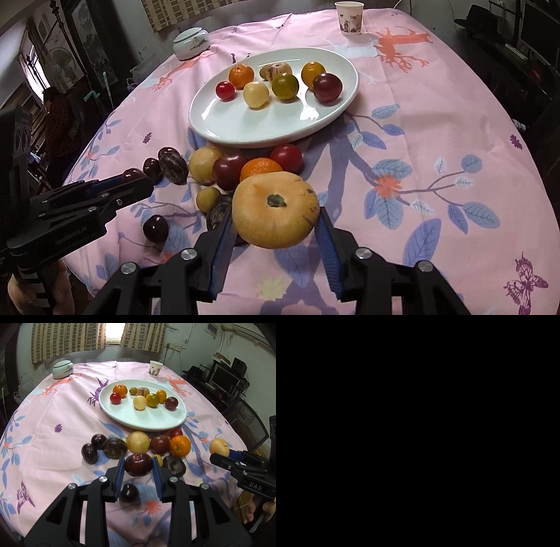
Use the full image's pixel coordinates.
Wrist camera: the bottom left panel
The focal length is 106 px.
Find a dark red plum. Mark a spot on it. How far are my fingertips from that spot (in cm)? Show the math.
Where the fingertips would meet: pixel (137, 459), depth ≈ 13.1 cm
Dark red plum: pixel (138, 464), depth ≈ 10.6 cm
Ahead = object depth − fingertip depth = 10.6 − 13.1 = -2.5 cm
Right of the fingertips ≈ 0.1 cm
Down from the fingertips ≈ -0.2 cm
Distance = √(ahead² + right² + down²) = √((-2.5)² + 0.1² + (-0.2)²) = 2.5 cm
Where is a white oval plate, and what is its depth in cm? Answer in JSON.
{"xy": [146, 419], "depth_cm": 26.5}
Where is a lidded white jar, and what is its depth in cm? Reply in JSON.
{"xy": [62, 369], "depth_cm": 37.6}
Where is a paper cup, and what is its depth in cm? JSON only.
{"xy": [155, 368], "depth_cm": 47.7}
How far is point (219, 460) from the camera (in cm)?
12.0
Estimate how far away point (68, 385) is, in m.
0.348
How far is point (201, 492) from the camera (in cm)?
5.5
